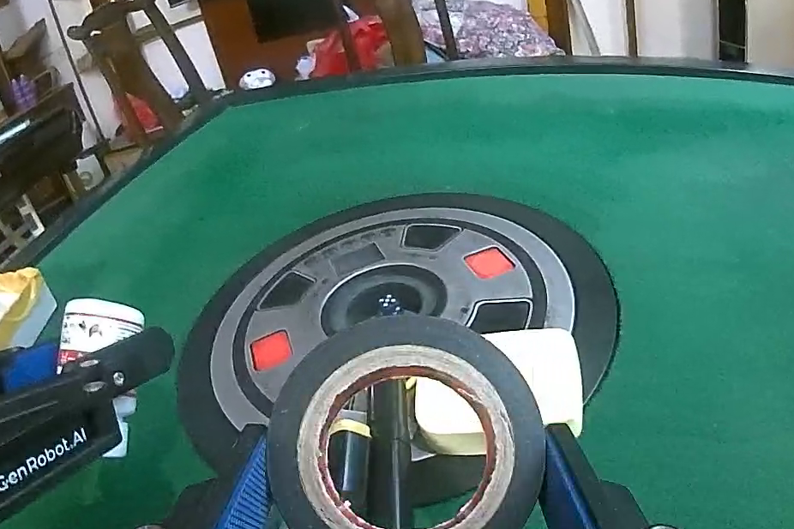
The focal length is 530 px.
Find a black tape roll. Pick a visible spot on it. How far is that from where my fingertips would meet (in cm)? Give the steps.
Where the fingertips would meet: pixel (402, 448), depth: about 12.9 cm
Black tape roll: pixel (375, 351), depth: about 11.3 cm
Forward = object depth - fingertip depth = 11.3 - 12.9 = -1.6 cm
Right of the fingertips: about -0.6 cm
Down from the fingertips: about -2.6 cm
Total distance = sqrt(forward^2 + right^2 + down^2) = sqrt((-1.6)^2 + (-0.6)^2 + (-2.6)^2) = 3.1 cm
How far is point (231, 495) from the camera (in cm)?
8.5
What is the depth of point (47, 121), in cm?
148.1
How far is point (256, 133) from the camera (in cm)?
55.0
